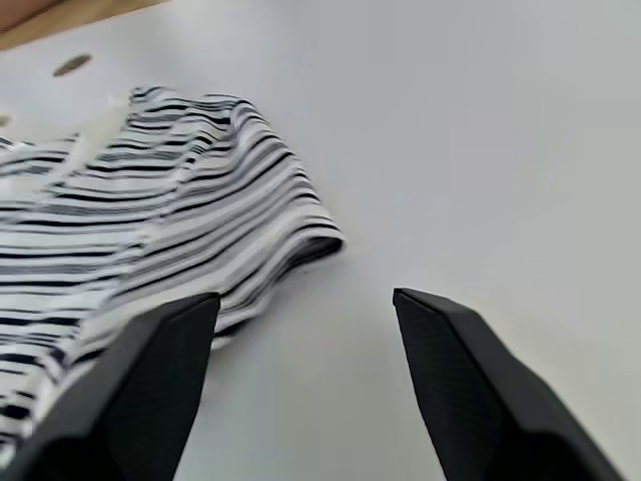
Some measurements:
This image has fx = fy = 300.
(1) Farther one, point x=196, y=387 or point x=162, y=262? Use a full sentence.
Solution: Measured from the camera, the farther of point x=196, y=387 and point x=162, y=262 is point x=162, y=262.
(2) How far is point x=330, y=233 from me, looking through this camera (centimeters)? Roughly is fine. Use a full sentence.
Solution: Measured from the camera, point x=330, y=233 is 11 cm away.
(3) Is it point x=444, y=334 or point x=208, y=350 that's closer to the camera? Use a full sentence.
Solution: From the camera's viewpoint, the closer of point x=444, y=334 and point x=208, y=350 is point x=444, y=334.
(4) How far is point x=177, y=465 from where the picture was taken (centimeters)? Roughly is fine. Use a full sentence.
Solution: In camera coordinates, point x=177, y=465 has a depth of 8 cm.
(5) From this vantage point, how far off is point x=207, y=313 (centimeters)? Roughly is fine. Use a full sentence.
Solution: The z-distance from the camera to point x=207, y=313 is 9 cm.
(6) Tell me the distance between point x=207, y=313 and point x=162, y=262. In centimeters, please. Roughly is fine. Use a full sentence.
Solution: The distance of point x=207, y=313 from point x=162, y=262 is about 5 cm.
